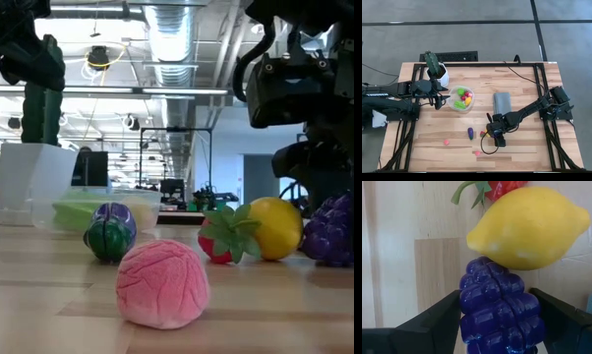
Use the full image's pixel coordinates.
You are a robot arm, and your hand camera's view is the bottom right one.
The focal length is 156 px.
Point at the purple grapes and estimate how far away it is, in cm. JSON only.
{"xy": [498, 308], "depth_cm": 6.9}
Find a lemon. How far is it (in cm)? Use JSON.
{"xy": [528, 227], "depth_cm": 6.6}
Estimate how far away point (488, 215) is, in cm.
7.9
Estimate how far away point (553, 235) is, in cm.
6.5
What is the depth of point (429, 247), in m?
0.11
